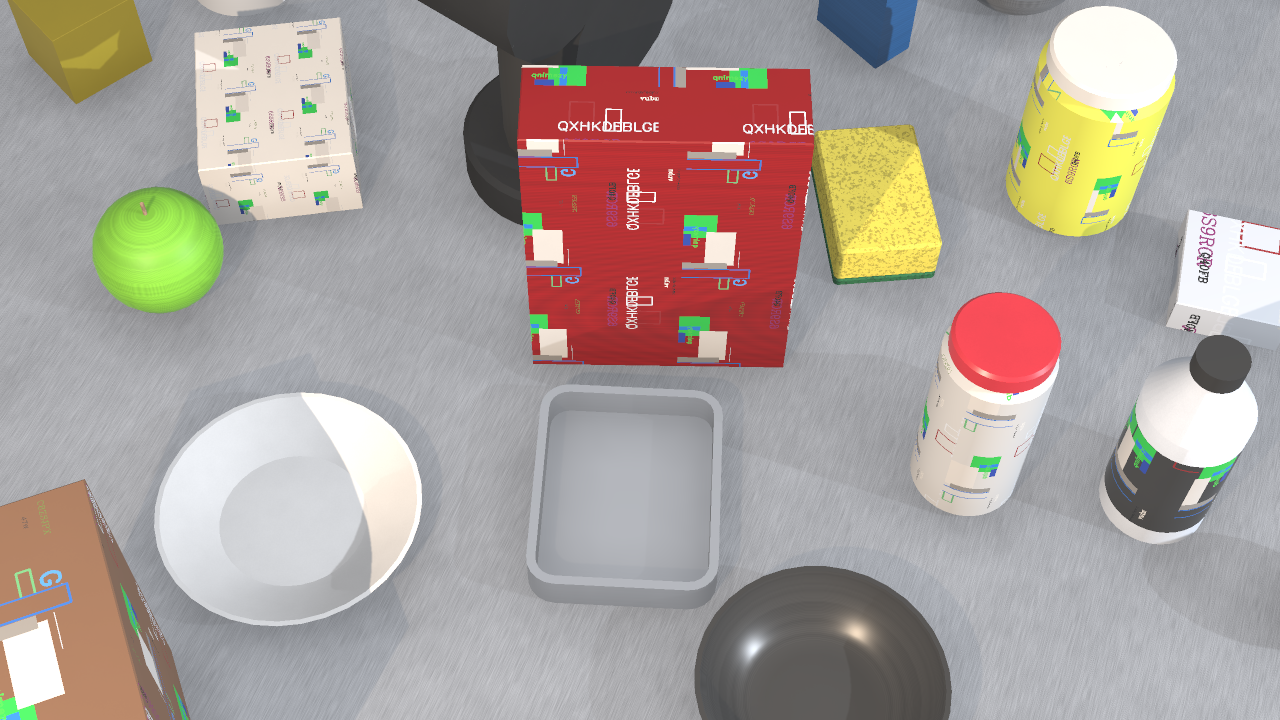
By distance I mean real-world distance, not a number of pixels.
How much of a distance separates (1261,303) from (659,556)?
424mm

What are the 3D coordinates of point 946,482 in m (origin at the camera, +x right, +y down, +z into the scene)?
(0.182, 0.073, 1.049)

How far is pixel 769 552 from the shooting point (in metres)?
1.06

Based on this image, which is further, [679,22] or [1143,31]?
[679,22]

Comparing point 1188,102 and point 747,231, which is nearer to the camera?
point 747,231

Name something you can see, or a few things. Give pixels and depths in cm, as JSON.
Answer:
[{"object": "jar", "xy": [1091, 120], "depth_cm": 109.9}, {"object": "sponge", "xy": [874, 205], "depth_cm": 116.5}]

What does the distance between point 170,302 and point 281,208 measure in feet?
0.37

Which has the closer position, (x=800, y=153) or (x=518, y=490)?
(x=800, y=153)

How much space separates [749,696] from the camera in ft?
3.31

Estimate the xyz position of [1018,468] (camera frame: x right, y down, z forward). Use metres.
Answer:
(0.224, 0.064, 1.046)

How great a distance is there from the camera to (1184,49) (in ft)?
4.25

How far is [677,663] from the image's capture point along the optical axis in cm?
102.3

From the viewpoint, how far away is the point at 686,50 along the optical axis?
4.235 ft

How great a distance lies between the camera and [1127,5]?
4.333 feet

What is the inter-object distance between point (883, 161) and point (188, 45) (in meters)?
0.51

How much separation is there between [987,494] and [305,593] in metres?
0.41

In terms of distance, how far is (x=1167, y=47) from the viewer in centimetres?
110.5

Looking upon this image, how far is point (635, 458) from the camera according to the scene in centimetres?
109.6
